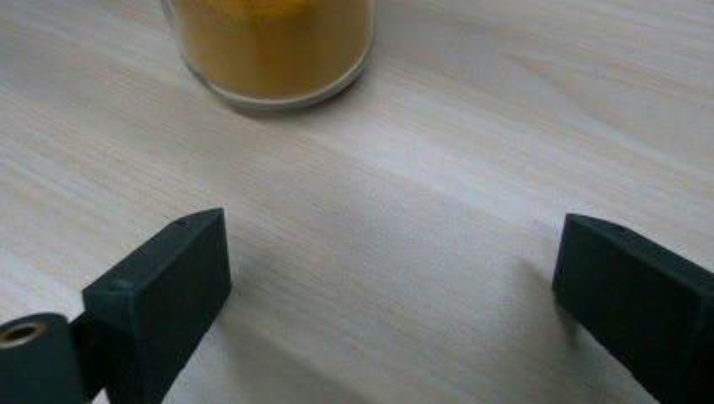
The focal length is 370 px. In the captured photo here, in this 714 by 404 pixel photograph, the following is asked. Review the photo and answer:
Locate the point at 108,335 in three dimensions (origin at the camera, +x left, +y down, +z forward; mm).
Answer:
(43, 23, 63)

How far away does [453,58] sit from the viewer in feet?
0.620

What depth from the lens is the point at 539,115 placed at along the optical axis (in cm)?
17.1

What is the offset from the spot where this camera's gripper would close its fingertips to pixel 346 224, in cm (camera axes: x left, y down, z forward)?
(1.3, 0.3, 3.5)

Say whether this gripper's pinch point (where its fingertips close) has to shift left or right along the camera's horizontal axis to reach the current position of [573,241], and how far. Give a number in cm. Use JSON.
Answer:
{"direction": "right", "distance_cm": 4.7}

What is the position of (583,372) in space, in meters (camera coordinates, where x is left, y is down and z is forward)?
(-0.076, 0.057, 0.122)

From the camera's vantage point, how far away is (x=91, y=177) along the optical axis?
158 mm

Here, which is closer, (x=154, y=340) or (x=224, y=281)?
(x=154, y=340)

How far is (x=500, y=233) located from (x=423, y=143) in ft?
0.168

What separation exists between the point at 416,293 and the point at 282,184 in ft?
0.233

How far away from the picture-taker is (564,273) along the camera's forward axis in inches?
3.91

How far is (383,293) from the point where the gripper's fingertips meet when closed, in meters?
0.035

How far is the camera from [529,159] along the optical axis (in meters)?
0.160

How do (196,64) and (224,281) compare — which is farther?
(196,64)

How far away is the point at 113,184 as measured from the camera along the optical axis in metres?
0.156

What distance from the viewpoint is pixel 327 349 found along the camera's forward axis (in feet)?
0.414

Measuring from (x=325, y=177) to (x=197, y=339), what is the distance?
8.8 cm

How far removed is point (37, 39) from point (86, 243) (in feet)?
0.442

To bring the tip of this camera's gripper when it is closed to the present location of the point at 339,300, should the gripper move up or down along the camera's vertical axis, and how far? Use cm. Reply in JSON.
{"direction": "down", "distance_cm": 2.9}

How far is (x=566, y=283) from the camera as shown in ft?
0.324

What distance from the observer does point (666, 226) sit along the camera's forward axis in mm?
145

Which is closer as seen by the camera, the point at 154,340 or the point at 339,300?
the point at 154,340

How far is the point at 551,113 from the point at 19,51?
27.4 centimetres

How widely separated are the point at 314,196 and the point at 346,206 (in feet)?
0.047

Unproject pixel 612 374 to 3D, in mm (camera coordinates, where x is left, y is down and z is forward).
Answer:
(-85, 58, 121)

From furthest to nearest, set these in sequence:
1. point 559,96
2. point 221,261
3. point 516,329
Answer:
point 559,96, point 516,329, point 221,261

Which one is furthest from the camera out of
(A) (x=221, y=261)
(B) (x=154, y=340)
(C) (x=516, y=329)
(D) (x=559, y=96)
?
(D) (x=559, y=96)
